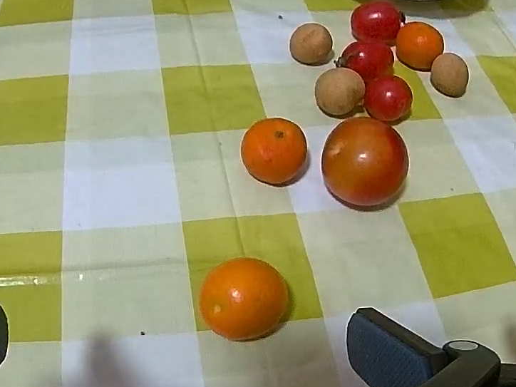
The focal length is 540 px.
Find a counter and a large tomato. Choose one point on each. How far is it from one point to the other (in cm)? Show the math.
Counter: pixel (110, 135), depth ≈ 28.7 cm
Large tomato: pixel (365, 162), depth ≈ 23.8 cm
Difference in the image plane ≈ 12.5 cm
Depth difference = 28.7 - 23.8 = 4.9 cm
Straight-line distance = √(difference in the image plane² + depth difference²) = √(12.5² + 4.9²) = 13.4 cm
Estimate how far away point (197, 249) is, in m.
0.24
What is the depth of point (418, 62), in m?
0.32
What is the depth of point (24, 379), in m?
0.20
